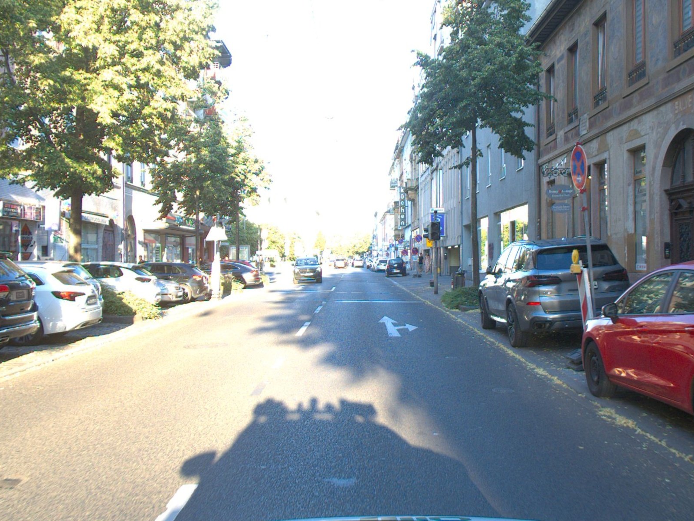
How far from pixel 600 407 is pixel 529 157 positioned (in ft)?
67.0

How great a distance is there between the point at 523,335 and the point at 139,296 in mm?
11077

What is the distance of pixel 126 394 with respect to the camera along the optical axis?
8290 millimetres

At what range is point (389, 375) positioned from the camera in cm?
910

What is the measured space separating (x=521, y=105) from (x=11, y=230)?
1952cm

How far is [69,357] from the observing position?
1175 cm

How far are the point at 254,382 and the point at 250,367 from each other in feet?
3.94

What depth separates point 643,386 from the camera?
21.9 feet

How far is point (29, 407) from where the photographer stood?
25.3ft

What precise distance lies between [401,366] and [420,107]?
13186mm

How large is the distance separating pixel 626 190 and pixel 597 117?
286 cm

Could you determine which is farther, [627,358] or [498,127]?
[498,127]

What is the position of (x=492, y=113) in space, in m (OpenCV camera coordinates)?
(4.84, -4.65, 23.07)

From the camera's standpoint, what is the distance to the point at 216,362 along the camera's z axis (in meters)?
10.6

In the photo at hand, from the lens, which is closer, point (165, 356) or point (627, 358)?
point (627, 358)

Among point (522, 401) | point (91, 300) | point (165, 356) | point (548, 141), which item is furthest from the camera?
point (548, 141)

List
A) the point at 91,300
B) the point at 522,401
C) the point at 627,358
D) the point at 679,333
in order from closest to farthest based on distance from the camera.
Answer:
the point at 679,333 < the point at 627,358 < the point at 522,401 < the point at 91,300

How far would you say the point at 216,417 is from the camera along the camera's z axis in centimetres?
682

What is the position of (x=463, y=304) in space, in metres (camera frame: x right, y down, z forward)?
(3.34, 1.20, 19.88)

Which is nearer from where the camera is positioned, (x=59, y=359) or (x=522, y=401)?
(x=522, y=401)

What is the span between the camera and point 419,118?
22.4 metres

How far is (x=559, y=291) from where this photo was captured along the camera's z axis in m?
11.1

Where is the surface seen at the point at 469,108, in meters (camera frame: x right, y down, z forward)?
(3.38, -3.98, 19.11)
